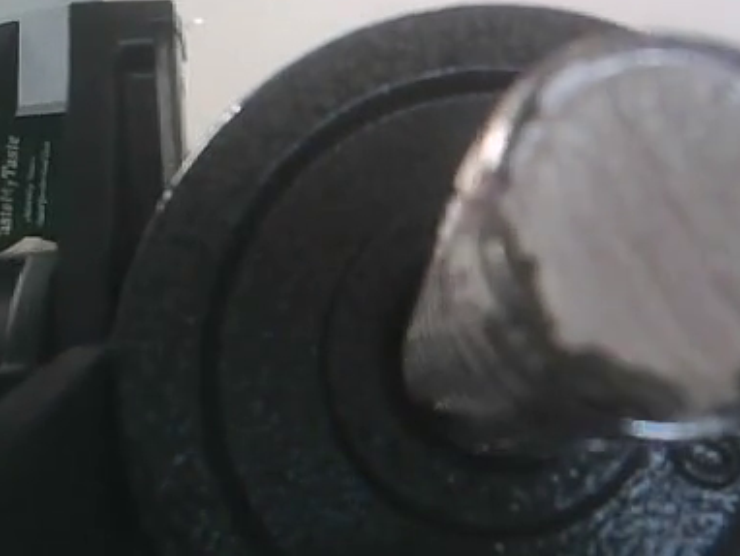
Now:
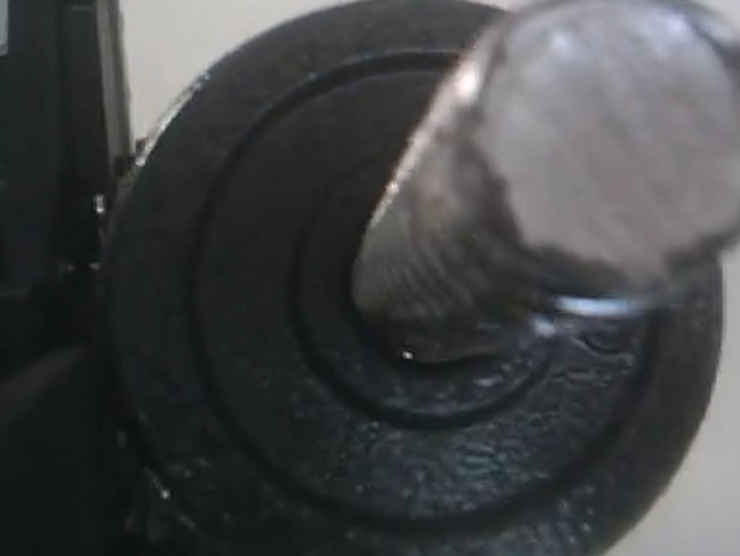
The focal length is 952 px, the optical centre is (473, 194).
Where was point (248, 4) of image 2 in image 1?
hidden
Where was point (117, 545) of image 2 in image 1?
on the gripper
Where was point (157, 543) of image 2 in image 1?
on the gripper
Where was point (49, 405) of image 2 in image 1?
on the gripper
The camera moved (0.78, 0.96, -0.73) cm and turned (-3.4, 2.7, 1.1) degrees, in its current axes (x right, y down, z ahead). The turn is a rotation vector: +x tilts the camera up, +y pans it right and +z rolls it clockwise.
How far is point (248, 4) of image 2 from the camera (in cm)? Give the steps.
Same point in image 1: hidden, so can't triangulate
Estimated depth ≈ 46.6 cm
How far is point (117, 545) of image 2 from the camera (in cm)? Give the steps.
Same point in image 1: it moves with the camera, so can't triangulate
Estimated depth ≈ 10.4 cm
